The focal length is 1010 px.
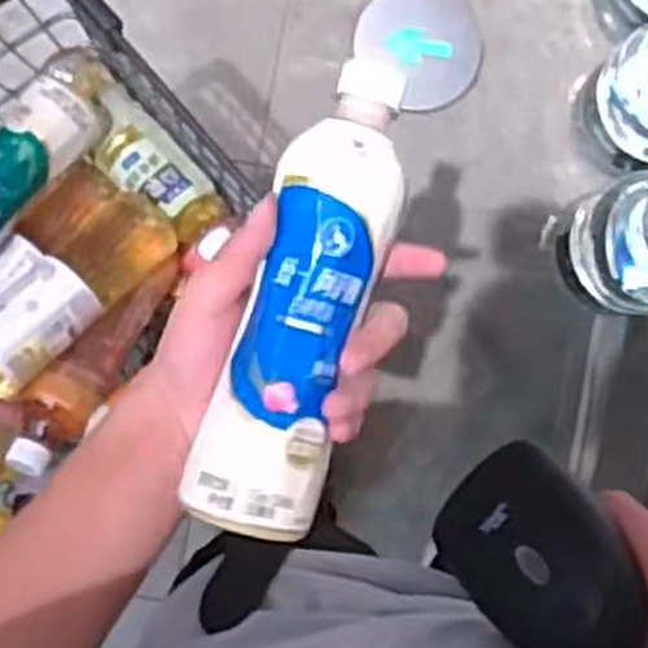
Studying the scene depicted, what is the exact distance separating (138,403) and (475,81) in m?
1.124

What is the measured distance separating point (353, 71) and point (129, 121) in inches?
16.81

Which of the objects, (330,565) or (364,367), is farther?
(330,565)

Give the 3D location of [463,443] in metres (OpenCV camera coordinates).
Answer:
(0.208, 0.177, 1.484)

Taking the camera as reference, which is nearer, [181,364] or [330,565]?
[181,364]

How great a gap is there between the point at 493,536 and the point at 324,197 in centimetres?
16.5

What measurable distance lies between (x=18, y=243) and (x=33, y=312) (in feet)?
0.263

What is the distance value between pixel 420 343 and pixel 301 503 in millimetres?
1045

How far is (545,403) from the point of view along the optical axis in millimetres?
1492

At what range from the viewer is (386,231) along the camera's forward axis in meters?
0.460

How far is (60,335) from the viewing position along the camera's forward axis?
79.4 centimetres

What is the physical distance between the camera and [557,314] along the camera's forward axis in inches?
58.65

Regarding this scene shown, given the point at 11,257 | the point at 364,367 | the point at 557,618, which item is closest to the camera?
the point at 557,618

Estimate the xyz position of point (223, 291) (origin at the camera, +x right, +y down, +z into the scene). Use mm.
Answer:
(-45, -15, 473)

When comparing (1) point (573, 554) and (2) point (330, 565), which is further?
(2) point (330, 565)

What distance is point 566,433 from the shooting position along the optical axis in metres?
1.492

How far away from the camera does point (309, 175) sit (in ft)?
1.525

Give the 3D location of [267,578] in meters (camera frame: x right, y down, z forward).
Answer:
(-0.029, 0.134, 0.536)

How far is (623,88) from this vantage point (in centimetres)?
131.8

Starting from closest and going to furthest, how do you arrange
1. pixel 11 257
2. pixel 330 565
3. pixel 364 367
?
pixel 364 367 → pixel 330 565 → pixel 11 257

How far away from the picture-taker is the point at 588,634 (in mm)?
366

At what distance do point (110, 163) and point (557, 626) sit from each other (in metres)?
0.606

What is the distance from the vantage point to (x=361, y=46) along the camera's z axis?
4.917 feet
